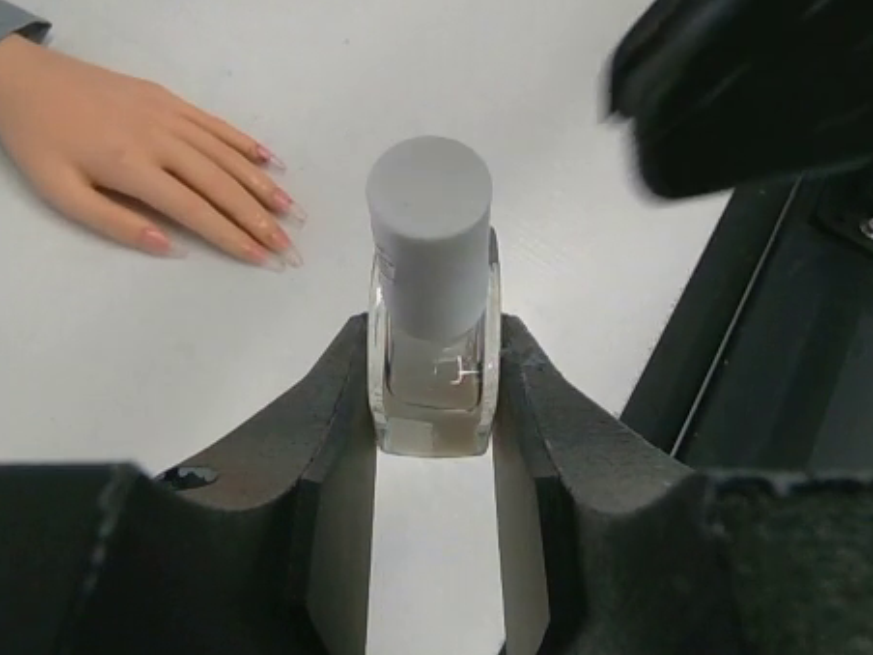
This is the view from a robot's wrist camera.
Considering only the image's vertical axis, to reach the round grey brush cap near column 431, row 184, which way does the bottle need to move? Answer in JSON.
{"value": "up"}

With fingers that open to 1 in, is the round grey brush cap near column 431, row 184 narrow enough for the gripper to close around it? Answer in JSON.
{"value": true}

